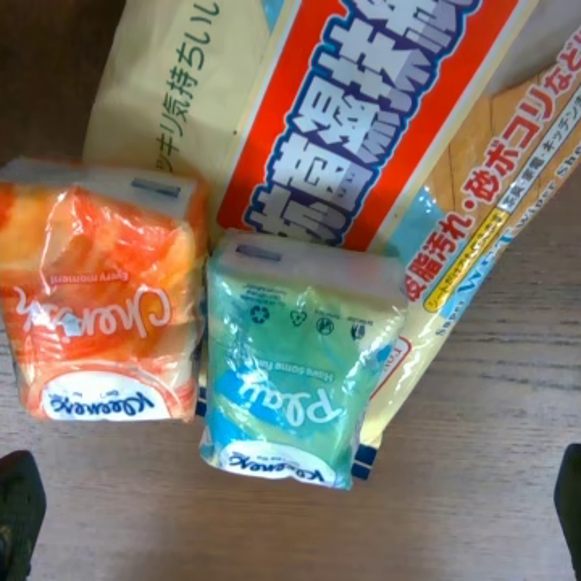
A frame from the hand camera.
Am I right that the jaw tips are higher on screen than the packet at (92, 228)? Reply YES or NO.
NO
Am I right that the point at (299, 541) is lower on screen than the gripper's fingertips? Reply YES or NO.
YES
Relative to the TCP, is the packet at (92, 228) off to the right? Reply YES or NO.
NO
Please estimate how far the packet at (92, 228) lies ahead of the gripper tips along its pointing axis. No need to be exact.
5 cm
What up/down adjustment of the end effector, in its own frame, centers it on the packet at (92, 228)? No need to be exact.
up 3 cm
